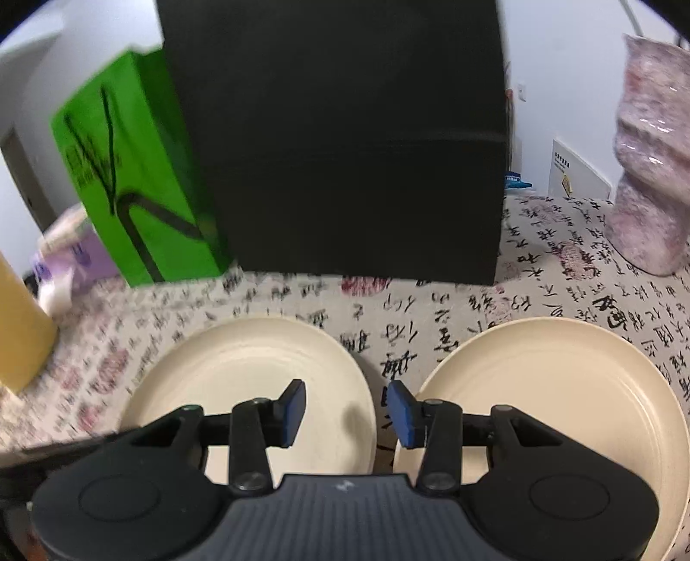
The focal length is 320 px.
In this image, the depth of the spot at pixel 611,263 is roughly 9.8 inches.
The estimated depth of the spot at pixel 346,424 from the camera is 7.8 inches.
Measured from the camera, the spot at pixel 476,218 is 8.7 inches away.
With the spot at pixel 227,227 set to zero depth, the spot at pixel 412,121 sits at -4.6 inches.
